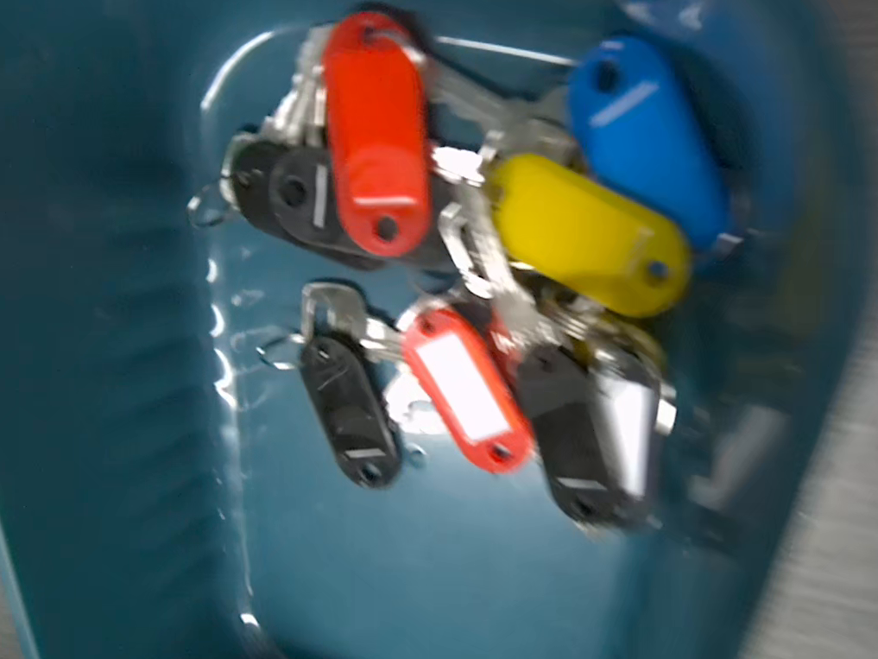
The distance between the lens and the yellow-tagged key at (598, 243) is 0.124 m.
A ruler laid along the black-tagged key at (345, 398) would read about 0.046 m.
The distance between the lens and the black-tagged key at (345, 398) is 0.160 m.
The true length of the yellow-tagged key at (598, 243), not its pixel size, is 0.045 m.
